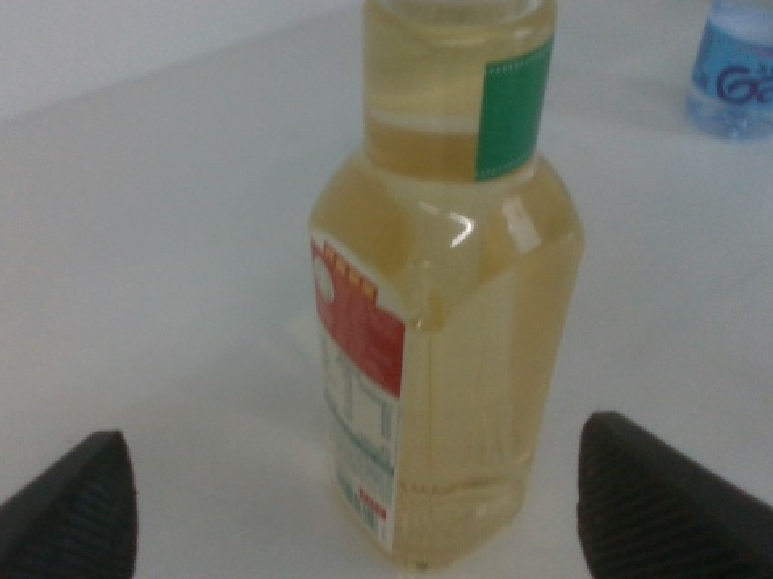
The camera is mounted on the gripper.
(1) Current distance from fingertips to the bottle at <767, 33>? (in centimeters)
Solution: 39.0cm
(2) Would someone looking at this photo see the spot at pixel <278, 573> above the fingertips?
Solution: no
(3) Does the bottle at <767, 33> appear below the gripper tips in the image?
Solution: no
